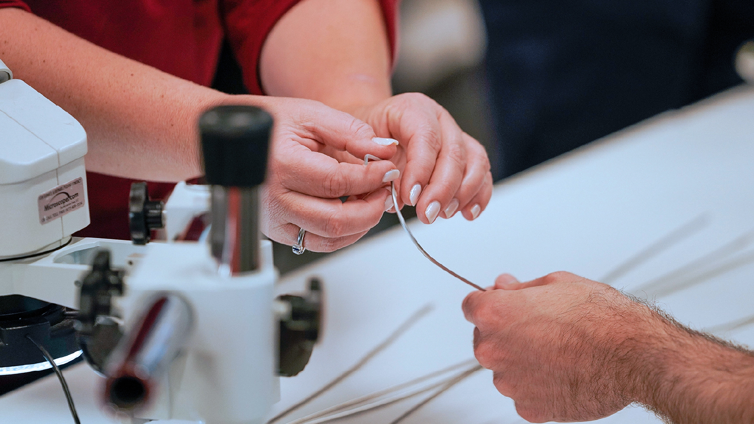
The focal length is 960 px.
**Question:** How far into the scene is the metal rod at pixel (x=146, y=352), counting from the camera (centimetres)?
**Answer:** 44.9

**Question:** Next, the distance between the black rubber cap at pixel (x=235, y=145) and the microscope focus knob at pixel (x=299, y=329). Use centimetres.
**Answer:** 13.4

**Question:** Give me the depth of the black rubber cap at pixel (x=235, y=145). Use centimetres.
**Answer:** 43.6

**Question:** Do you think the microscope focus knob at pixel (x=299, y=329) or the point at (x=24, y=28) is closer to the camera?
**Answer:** microscope focus knob at pixel (x=299, y=329)

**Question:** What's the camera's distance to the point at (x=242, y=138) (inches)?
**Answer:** 17.1

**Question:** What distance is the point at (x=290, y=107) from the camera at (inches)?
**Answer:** 28.1

